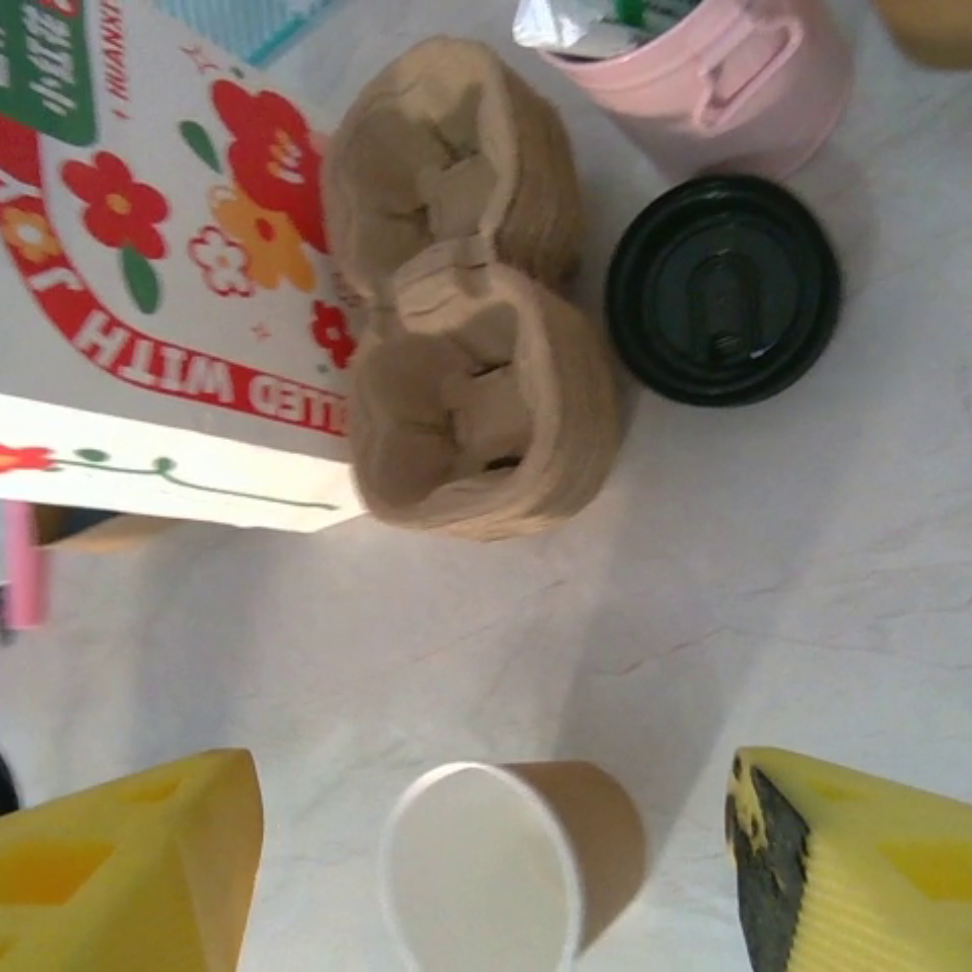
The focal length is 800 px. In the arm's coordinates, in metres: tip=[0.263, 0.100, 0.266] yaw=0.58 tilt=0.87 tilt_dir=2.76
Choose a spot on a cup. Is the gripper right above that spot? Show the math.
Cup: pixel (499, 881)
Going straight down, the gripper lands at: (877, 698)
Offset right in the picture ≈ -0.154 m
Offset up in the picture ≈ -0.078 m
Picture right, in the arm's axes = (cos(yaw), sin(yaw)) = (cos(0.58), sin(0.58)) = (0.836, 0.548)
Picture up, in the arm's axes = (-sin(yaw), cos(yaw)) = (-0.548, 0.836)
Move = offset right × picture right + offset up × picture up = -0.154 × (0.836, 0.548) + (-0.078) × (-0.548, 0.836) = (-0.086, -0.150) m
New position = tip + move = (0.263, 0.100) + (-0.086, -0.150) = (0.177, -0.050) m
Distance to move = √((-0.086)² + (-0.150)²) = 0.173 m
Lined up (within 0.02 m)? 0.173 ≥ 0.02, so no
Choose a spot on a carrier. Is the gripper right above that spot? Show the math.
Carrier: pixel (470, 345)
Going straight down, the gripper lands at: (877, 698)
Offset right in the picture ≈ -0.137 m
Offset up in the picture ≈ 0.153 m
Picture right, in the arm's axes = (cos(yaw), sin(yaw)) = (cos(0.58), sin(0.58)) = (0.836, 0.548)
Picture up, in the arm's axes = (-sin(yaw), cos(yaw)) = (-0.548, 0.836)
Move = offset right × picture right + offset up × picture up = -0.137 × (0.836, 0.548) + 0.153 × (-0.548, 0.836) = (-0.198, 0.053) m
New position = tip + move = (0.263, 0.100) + (-0.198, 0.053) = (0.065, 0.153) m
Distance to move = √((-0.198)² + 0.053²) = 0.205 m
Lined up (within 0.02 m)? 0.205 ≥ 0.02, so no
